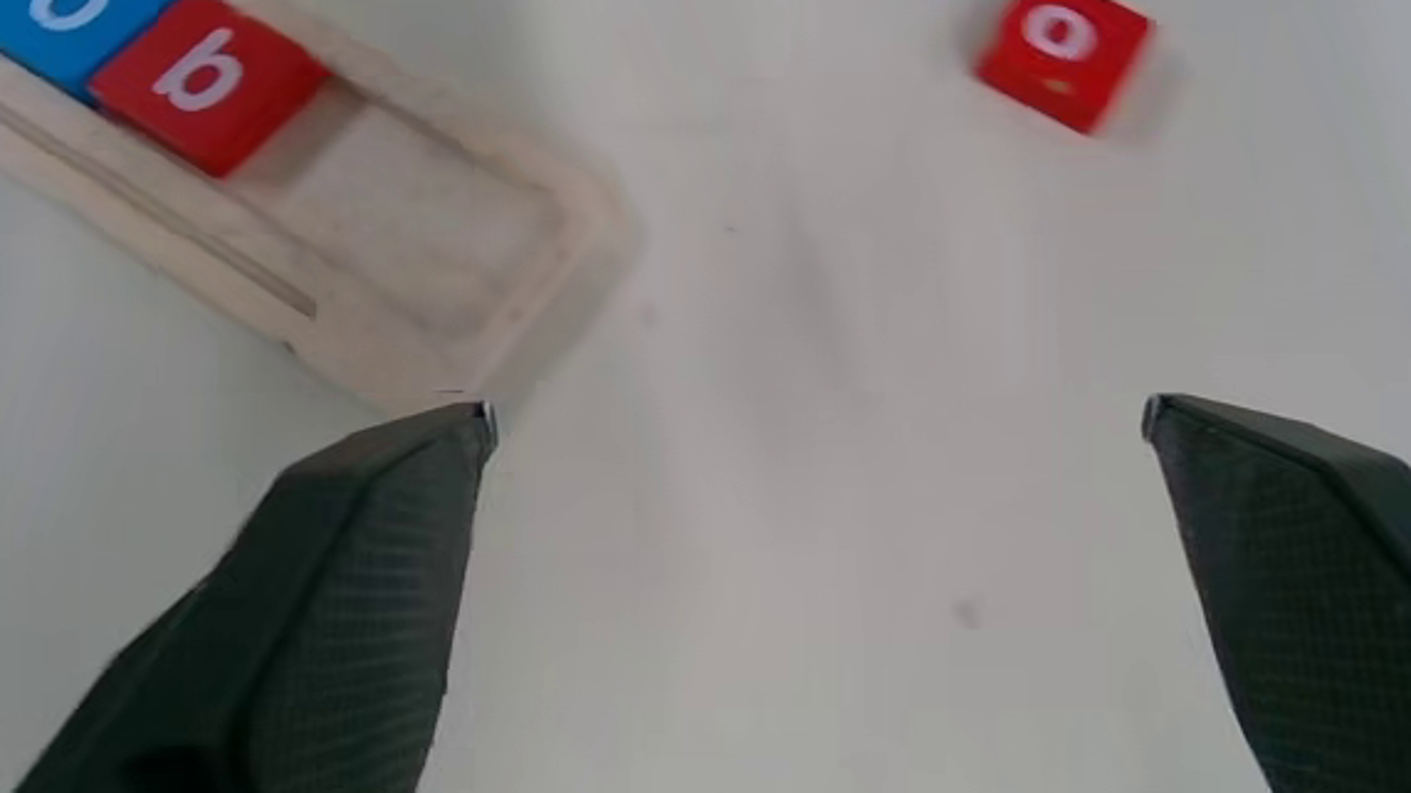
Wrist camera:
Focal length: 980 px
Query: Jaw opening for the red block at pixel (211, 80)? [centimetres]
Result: 3.5 cm.
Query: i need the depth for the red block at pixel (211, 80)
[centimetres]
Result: 20.7 cm.
